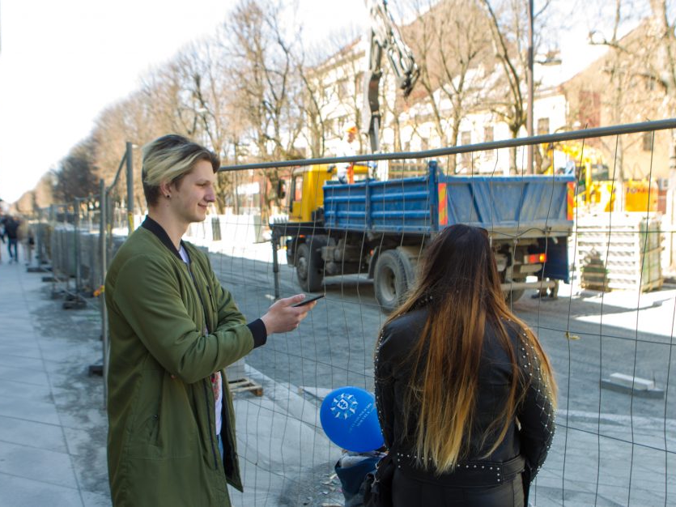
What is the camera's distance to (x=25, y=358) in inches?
274

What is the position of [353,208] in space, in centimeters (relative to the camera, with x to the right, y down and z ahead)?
(28, -82, 1089)

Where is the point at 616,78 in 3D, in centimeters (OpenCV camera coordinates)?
(917, -575, 1986)

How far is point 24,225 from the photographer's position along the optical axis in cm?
2567

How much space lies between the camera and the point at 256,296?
18.0 ft

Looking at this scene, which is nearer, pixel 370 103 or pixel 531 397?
pixel 531 397

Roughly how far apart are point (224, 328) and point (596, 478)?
9.60ft

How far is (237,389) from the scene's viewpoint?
5.12 m

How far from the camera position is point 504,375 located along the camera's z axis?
1640 millimetres

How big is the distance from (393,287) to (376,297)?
1.13ft

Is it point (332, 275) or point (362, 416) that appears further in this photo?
point (332, 275)

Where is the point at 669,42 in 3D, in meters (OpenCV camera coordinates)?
(7.67, -4.89, 13.99)

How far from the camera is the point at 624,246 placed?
36.7ft

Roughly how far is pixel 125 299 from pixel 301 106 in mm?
30251

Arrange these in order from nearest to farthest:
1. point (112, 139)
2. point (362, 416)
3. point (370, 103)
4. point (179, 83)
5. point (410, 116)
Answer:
point (362, 416) → point (370, 103) → point (410, 116) → point (179, 83) → point (112, 139)

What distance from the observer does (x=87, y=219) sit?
11.1 m

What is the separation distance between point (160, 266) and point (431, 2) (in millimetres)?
23282

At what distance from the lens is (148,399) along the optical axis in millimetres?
1745

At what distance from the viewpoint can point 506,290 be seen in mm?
6169

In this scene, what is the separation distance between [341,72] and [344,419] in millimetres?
28125

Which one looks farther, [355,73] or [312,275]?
[355,73]

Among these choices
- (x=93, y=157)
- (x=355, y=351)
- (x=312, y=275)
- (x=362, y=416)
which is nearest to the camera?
(x=362, y=416)

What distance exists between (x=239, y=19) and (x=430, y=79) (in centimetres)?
1057
